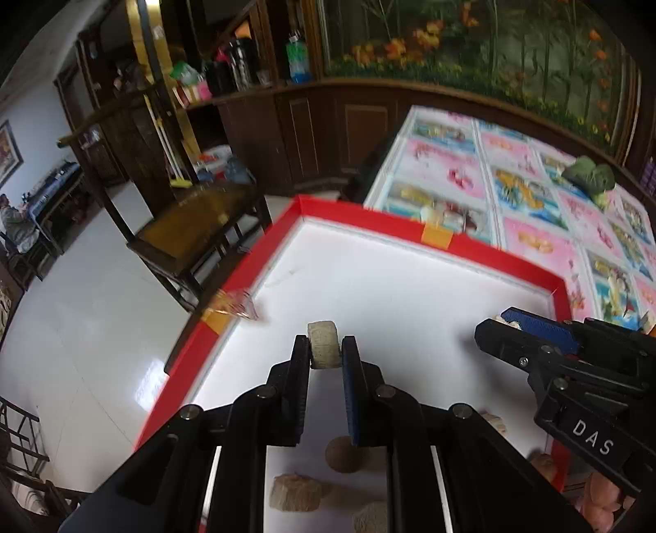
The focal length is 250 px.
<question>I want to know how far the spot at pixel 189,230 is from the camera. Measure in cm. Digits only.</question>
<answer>73.3</answer>
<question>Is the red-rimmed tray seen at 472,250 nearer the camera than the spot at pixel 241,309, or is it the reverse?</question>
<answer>spot at pixel 241,309</answer>
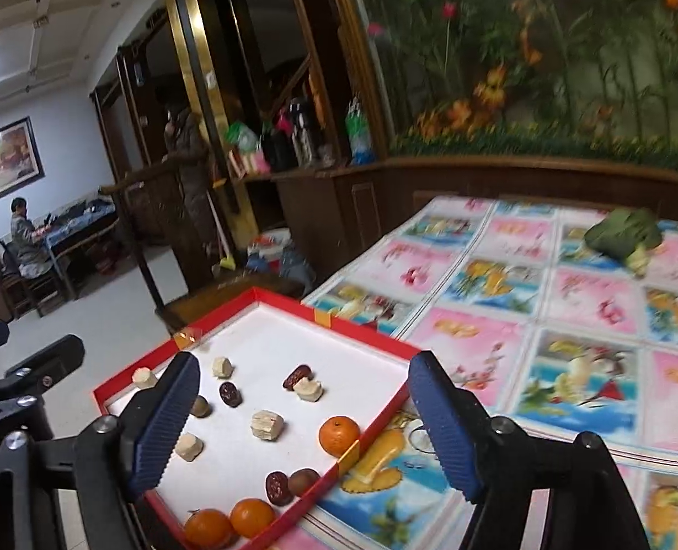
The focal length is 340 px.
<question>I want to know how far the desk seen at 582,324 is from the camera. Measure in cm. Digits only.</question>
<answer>32.1</answer>
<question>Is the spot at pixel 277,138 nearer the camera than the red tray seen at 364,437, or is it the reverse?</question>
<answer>red tray seen at 364,437</answer>
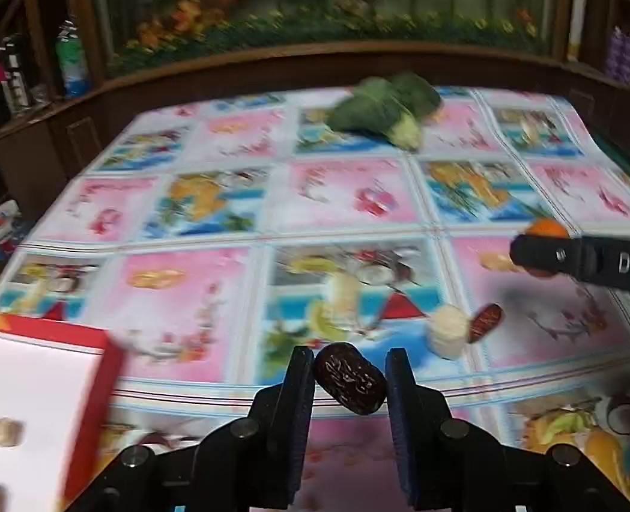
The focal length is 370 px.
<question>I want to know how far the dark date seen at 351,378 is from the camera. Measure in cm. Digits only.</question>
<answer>11.2</answer>
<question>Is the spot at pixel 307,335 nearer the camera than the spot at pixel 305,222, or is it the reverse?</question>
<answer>spot at pixel 307,335</answer>
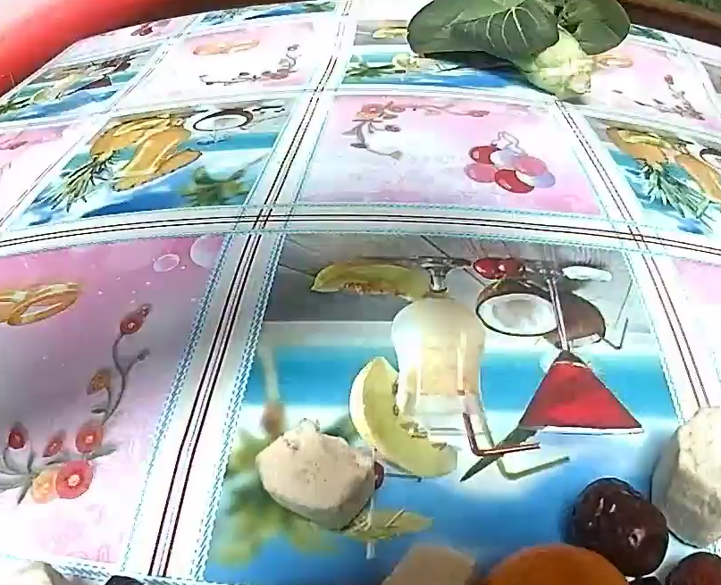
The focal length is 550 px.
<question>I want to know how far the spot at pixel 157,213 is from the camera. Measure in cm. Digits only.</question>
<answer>22.3</answer>
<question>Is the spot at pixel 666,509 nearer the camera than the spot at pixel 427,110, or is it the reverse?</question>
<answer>spot at pixel 666,509</answer>
